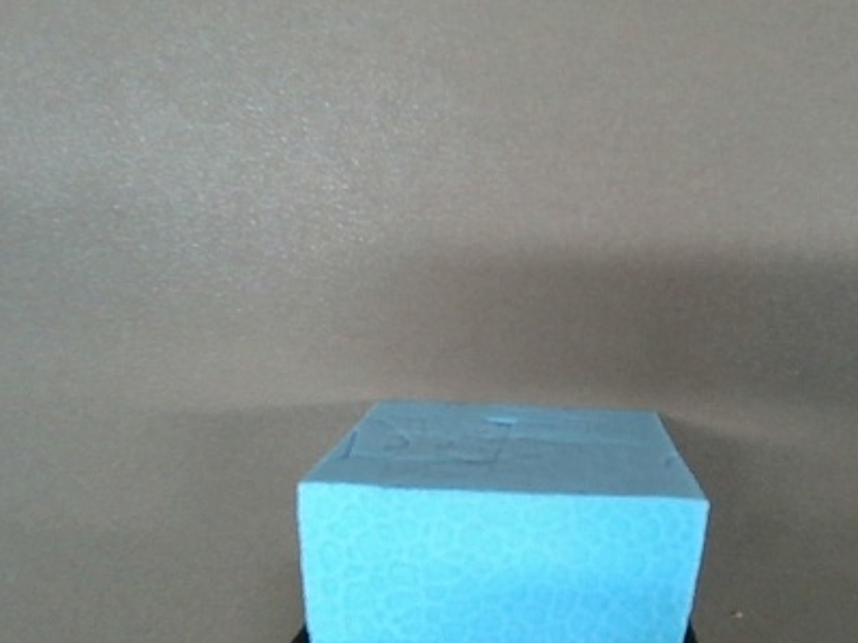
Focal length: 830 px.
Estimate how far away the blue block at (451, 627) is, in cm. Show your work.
Physical span ≈ 5.8 cm
Edges: (307, 625), (682, 631)
Span in the image = √((682 − 307)² + (631 − 625)²) = 375 px
Depth = focal length × physical span ÷ span in the image = 830 × 5.8 ÷ 375 = 12.8 cm
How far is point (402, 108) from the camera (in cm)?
17.1
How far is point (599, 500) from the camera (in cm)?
12.3
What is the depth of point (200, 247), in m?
0.173
